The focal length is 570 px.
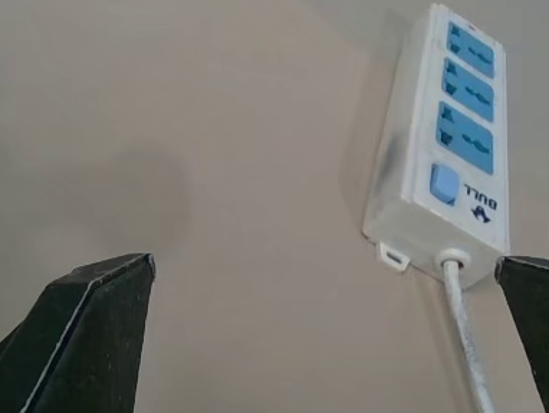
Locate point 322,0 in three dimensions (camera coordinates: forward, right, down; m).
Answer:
(0.336, 0.029, -0.122)

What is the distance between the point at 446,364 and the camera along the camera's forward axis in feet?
0.755

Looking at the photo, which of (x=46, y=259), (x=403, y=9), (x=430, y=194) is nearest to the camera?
(x=46, y=259)

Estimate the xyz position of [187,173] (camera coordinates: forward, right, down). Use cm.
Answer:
(21.9, -3.3, -1.3)

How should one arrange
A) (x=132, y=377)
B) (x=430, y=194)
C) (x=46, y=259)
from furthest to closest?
(x=430, y=194), (x=46, y=259), (x=132, y=377)

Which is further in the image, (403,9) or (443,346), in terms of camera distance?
(403,9)

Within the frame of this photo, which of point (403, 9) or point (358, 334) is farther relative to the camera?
point (403, 9)

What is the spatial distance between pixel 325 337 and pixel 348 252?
42 mm

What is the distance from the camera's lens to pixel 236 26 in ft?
0.928

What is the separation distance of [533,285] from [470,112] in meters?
0.206

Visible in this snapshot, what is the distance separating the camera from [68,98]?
212mm

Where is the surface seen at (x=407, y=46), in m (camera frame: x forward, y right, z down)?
(0.336, 0.079, -0.095)

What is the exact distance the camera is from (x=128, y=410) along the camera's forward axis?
8.9 cm

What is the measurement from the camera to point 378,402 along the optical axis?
0.668 feet

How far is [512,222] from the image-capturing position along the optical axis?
0.977 ft

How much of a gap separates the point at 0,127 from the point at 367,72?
0.643 ft

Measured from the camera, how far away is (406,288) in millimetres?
242

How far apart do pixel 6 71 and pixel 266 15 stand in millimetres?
142

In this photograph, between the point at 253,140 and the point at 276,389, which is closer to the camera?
the point at 276,389

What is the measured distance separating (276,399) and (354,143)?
0.455 ft

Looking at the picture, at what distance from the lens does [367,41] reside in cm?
33.5

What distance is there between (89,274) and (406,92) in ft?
0.773

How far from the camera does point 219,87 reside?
0.253 m
